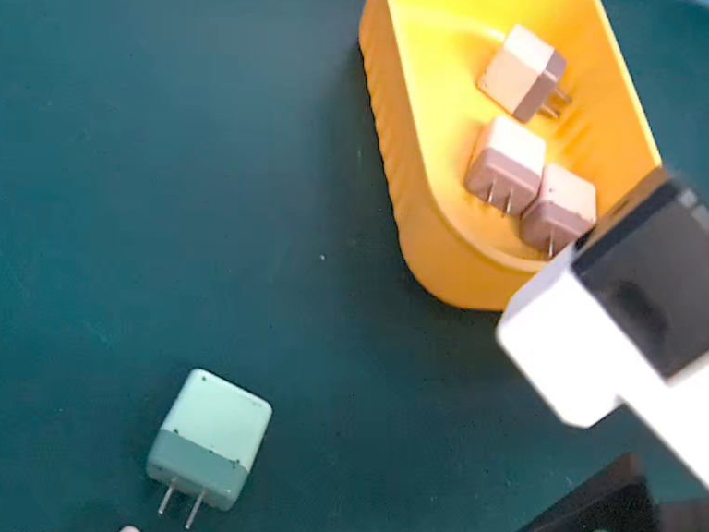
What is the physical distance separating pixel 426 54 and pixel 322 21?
72 mm

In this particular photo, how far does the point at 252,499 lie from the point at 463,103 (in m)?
0.273

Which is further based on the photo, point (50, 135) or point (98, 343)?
point (50, 135)

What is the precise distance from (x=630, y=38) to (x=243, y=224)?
0.364 metres

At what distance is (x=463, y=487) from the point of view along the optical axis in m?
0.301

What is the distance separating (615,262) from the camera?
12.1cm

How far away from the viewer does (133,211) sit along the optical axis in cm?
31.1

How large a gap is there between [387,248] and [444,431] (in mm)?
100

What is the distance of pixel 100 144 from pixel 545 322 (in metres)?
0.267

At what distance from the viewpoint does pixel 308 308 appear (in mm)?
317

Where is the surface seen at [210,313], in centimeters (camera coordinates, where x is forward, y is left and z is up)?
(29.9, 7.0, -2.3)

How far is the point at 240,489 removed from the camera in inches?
9.76

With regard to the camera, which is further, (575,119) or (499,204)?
(575,119)

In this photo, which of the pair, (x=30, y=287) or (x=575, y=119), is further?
(x=575, y=119)

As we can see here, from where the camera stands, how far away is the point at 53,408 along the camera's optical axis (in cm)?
25.8

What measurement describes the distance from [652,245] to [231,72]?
0.298 meters

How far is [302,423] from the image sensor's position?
0.949 feet

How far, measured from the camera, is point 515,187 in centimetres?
37.7

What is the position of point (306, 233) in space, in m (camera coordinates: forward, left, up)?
(0.337, 0.027, 0.014)

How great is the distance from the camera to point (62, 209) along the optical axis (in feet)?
0.983

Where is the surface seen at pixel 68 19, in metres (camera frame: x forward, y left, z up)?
(0.350, 0.155, 0.122)

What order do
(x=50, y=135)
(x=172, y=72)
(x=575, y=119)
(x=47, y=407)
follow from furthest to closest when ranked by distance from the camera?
(x=575, y=119) → (x=172, y=72) → (x=50, y=135) → (x=47, y=407)

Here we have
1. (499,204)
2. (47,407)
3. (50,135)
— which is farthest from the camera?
(499,204)
